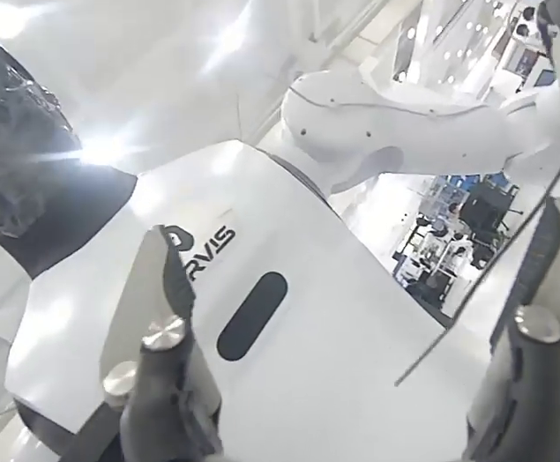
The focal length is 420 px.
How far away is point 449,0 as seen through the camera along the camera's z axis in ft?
17.813

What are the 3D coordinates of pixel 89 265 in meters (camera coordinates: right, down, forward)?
(-0.141, 0.026, 0.339)

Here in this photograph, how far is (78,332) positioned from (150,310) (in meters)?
0.252

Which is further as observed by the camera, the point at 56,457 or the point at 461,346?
the point at 461,346

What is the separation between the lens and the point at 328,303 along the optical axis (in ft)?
1.095

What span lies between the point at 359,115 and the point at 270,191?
0.157 metres

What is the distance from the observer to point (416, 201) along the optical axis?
190.56 inches

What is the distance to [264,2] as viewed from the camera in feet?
13.360

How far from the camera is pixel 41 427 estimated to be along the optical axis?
0.330m

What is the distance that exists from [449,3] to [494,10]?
0.663 m

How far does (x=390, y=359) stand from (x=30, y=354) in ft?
0.911

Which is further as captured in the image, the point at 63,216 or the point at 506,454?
the point at 63,216

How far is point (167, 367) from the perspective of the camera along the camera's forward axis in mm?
87

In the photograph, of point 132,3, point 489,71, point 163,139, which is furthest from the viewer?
point 489,71

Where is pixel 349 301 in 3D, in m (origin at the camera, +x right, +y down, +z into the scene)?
(0.062, 0.057, 0.341)

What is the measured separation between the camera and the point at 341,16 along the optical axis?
194.14 inches

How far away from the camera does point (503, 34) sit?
5481mm
